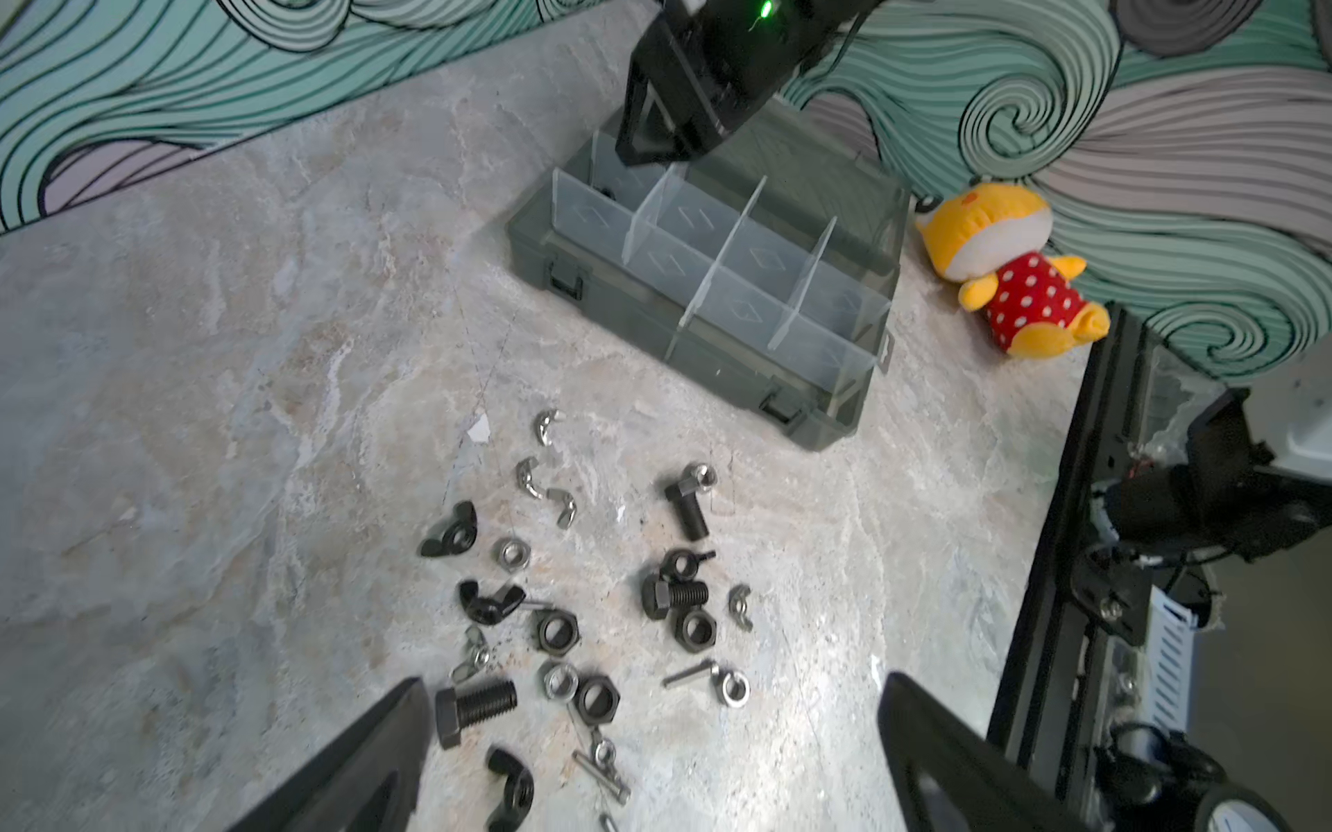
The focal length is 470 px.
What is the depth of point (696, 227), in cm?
42.4
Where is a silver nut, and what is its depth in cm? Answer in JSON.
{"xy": [557, 677], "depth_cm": 27.7}
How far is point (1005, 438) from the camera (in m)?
0.439
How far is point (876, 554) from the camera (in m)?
0.358
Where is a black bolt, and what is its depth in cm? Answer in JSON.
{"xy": [668, 596], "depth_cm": 28.9}
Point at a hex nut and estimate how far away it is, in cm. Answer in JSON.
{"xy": [557, 622], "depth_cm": 28.8}
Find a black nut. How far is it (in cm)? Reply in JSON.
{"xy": [599, 697], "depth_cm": 27.7}
